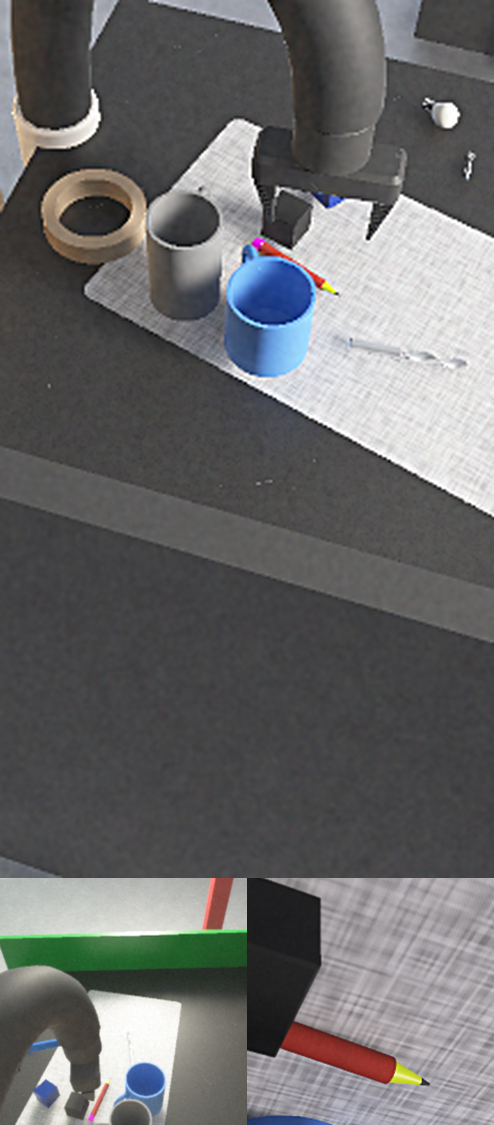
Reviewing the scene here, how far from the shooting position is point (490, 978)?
18.0 cm

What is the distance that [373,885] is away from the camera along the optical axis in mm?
152

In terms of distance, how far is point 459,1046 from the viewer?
0.663ft

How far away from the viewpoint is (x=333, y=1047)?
0.607 ft

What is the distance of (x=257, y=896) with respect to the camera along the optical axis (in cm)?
13.8

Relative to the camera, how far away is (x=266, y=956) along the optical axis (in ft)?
0.402
